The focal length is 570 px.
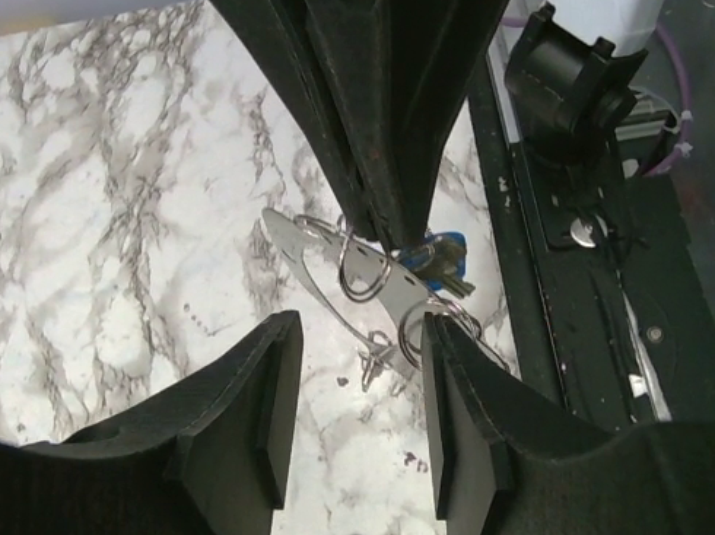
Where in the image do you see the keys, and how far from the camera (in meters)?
(439,258), 0.171 meters

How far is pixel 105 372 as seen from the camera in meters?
0.50

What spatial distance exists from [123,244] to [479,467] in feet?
1.74

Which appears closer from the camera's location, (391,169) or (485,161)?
(391,169)

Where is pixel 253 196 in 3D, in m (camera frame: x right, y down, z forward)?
(-0.097, -0.067, 0.541)

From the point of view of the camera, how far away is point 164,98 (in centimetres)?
60.5

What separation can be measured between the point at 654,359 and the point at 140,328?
0.42 m

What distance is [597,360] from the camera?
43.5 cm

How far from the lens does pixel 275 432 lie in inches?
4.88

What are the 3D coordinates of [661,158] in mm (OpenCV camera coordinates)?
(267, -96, 483)

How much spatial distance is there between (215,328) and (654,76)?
18.20 inches

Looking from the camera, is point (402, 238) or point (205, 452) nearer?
point (205, 452)

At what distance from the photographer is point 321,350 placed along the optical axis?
1.557 feet

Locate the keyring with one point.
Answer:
(310,250)

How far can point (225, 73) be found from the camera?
60.3cm

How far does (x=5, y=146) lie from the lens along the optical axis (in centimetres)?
61.7

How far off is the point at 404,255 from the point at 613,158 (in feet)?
1.27

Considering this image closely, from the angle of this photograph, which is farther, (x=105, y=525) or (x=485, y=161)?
(x=485, y=161)

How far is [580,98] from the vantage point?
0.37m
